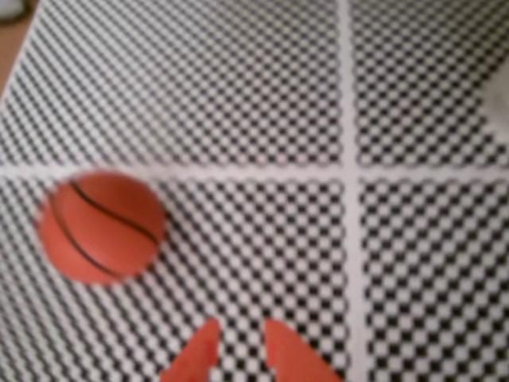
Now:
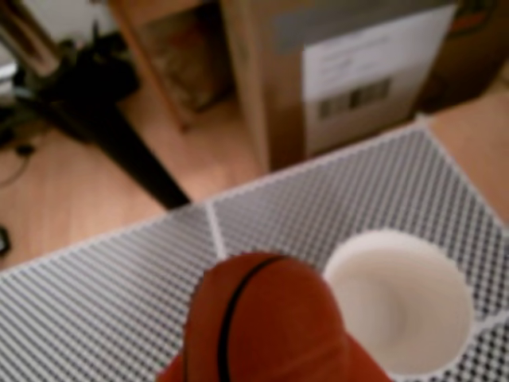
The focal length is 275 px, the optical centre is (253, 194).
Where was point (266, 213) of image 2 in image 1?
out of view
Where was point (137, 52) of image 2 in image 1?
out of view
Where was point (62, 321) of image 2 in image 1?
[95, 28]
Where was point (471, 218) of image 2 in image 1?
out of view
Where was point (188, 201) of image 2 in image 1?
out of view
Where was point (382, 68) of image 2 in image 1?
out of view
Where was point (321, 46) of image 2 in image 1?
out of view
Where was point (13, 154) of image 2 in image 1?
out of view
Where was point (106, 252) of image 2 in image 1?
out of view
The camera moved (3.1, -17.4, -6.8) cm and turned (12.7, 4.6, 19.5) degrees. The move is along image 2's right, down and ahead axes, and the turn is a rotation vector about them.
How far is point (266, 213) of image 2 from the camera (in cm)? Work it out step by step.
Same point in image 1: out of view, so can't triangulate
Depth ~ 31.6 cm
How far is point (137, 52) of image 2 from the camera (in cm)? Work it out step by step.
Same point in image 1: out of view, so can't triangulate
Depth ~ 73.1 cm
